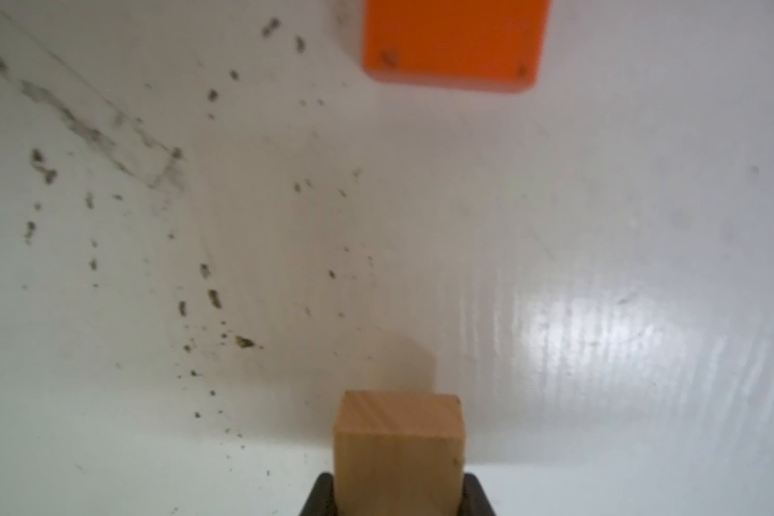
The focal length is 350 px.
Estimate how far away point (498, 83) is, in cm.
5.7
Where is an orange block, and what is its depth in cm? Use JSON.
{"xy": [456, 32], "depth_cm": 5.5}
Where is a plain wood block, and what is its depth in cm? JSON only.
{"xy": [400, 449], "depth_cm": 7.1}
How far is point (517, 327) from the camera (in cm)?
8.5
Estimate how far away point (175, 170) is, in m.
0.082
